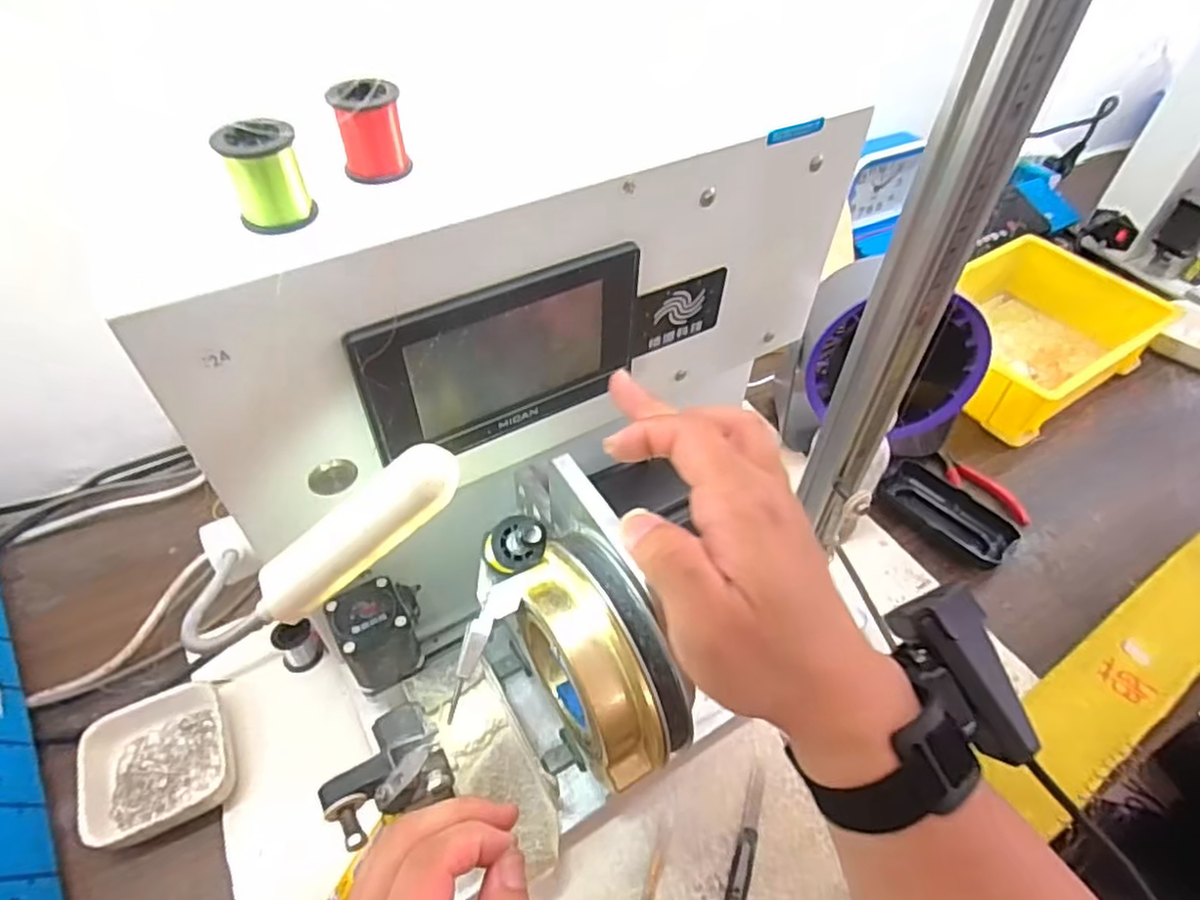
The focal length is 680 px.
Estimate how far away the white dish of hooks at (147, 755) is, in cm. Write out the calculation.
Edge pixels: (76, 796), (230, 736)
True size ≈ 10.7 cm
Apparent size = √((230 - 76)² + (796 - 736)²) = 165 px
Distance from the camera = focal length · true size / apparent size = 680 · 10.7 / 165 = 44.1 cm
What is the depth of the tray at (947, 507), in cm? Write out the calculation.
Edge pixels: (884, 475), (1005, 557)
True size ≈ 12.6 cm
Apparent size = √((1005 - 884)² + (557 - 475)²) = 146 px
Distance from the camera = focal length · true size / apparent size = 680 · 12.6 / 146 = 58.7 cm
